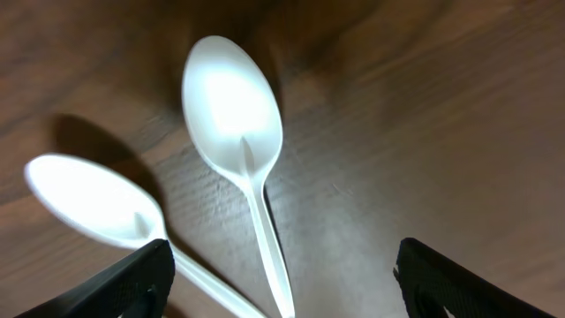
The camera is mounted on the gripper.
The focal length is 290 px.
Which is farther out, the spot at pixel (159, 155) or the spot at pixel (321, 258)?
=> the spot at pixel (321, 258)
how far is it the spot at pixel (169, 131) to the spot at pixel (169, 163)
In cm, please.
=> 1.6 cm
Depth estimate for the spot at pixel (169, 131), please. In cm, please.
=> 12.6 cm
